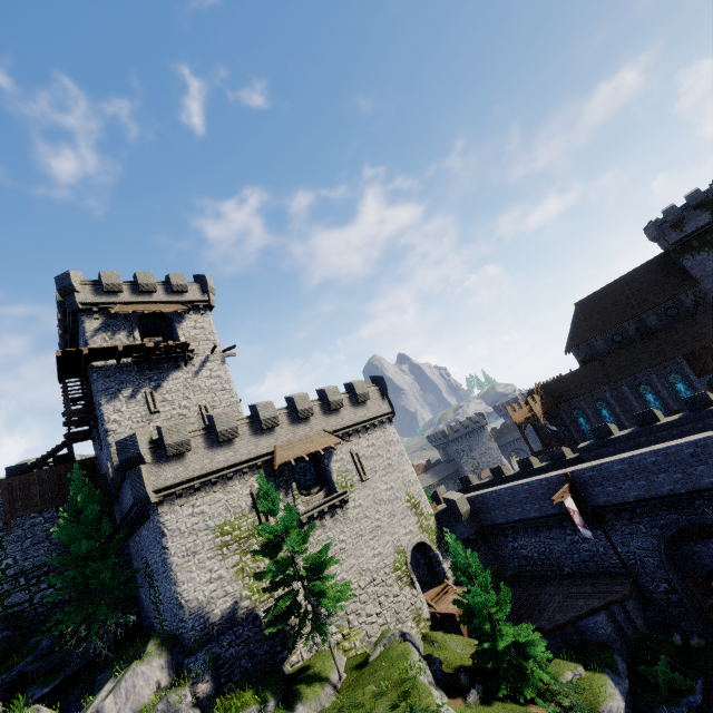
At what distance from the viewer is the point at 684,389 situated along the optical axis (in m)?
39.0

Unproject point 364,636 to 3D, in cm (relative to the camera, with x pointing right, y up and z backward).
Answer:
(51, -1703, -2167)

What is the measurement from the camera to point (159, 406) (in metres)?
27.3

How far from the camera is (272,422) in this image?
2500 centimetres

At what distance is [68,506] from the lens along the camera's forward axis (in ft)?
78.9

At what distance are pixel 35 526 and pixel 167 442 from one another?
15.6 m

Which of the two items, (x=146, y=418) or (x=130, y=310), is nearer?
(x=146, y=418)

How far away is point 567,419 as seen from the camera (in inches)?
1876

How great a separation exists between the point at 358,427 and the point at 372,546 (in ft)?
28.8

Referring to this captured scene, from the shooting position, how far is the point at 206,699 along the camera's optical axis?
16.3 metres

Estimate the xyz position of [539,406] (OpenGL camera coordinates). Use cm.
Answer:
(2333, -631, -4538)

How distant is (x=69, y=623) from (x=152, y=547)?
614 cm

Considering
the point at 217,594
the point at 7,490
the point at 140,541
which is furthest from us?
the point at 7,490

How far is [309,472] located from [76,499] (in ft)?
50.4

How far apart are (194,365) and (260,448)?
10987 mm

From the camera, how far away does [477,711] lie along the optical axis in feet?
53.8

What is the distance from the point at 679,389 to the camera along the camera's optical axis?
39344mm

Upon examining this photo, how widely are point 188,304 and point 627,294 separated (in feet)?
168

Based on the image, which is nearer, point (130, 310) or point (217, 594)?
point (217, 594)

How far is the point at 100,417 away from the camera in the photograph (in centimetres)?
2503

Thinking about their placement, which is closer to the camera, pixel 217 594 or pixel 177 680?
pixel 177 680

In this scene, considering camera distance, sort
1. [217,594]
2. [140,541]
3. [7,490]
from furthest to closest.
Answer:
[7,490] → [140,541] → [217,594]

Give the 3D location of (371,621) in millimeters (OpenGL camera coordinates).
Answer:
(948, -16676, -22469)
